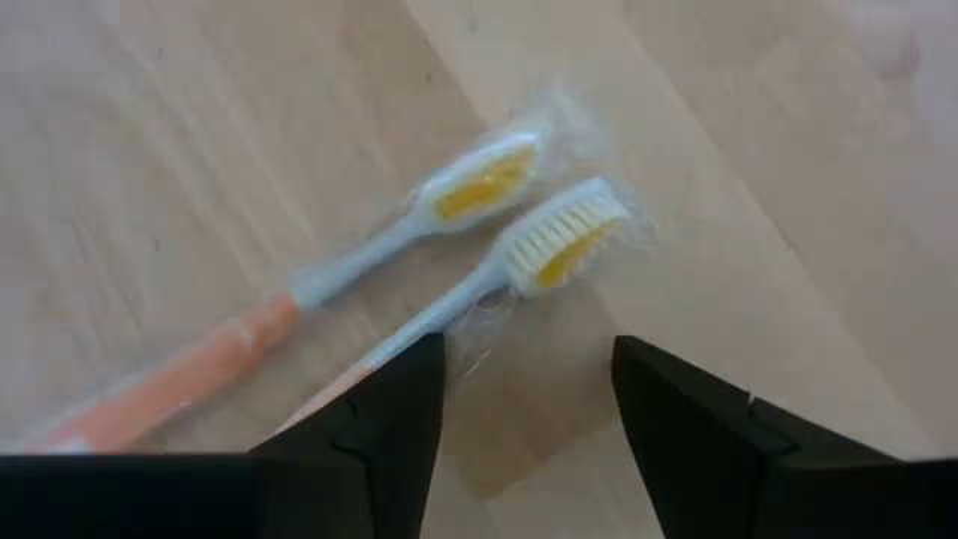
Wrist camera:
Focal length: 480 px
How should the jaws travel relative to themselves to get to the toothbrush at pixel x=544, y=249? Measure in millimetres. right 3, up 25, back 1
